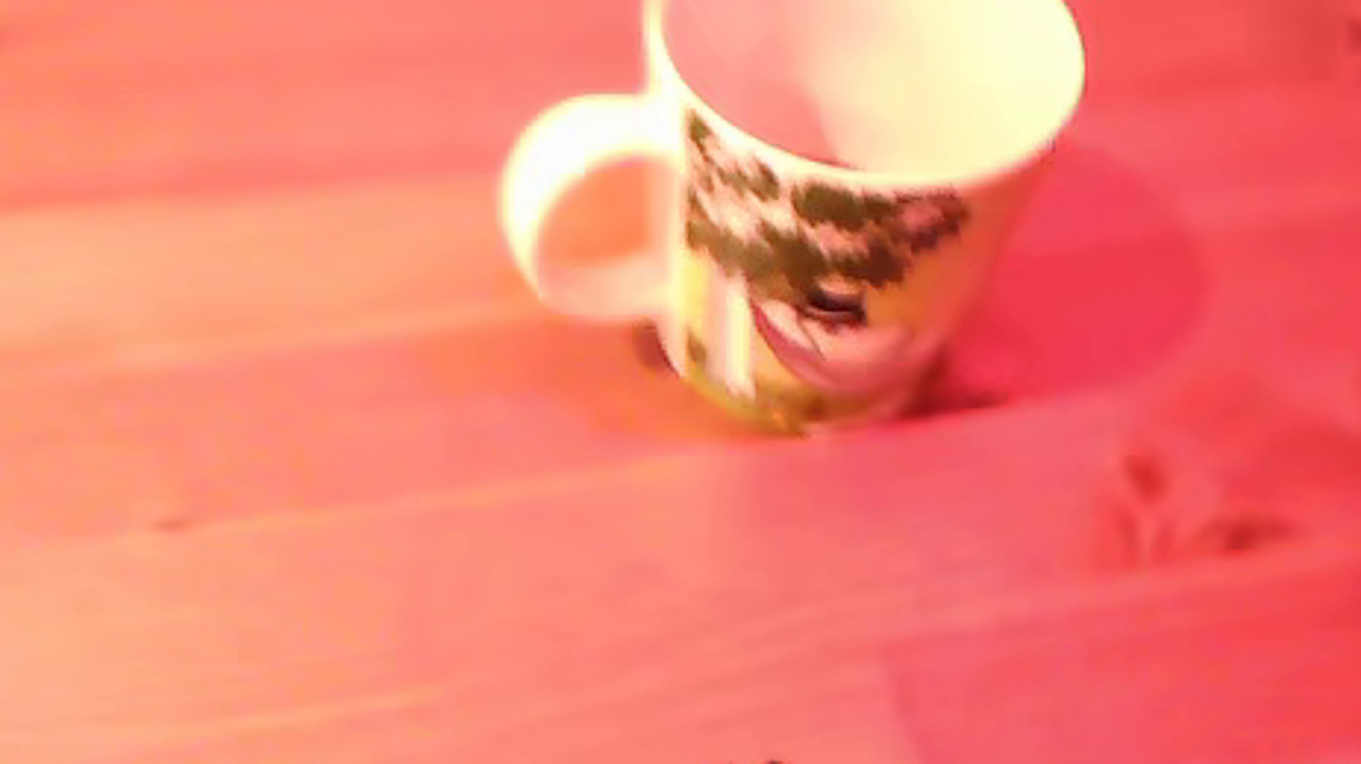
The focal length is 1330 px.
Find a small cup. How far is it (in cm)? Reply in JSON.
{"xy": [865, 69], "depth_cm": 29.2}
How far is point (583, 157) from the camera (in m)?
0.240
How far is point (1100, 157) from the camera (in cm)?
35.3
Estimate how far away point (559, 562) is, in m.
0.272
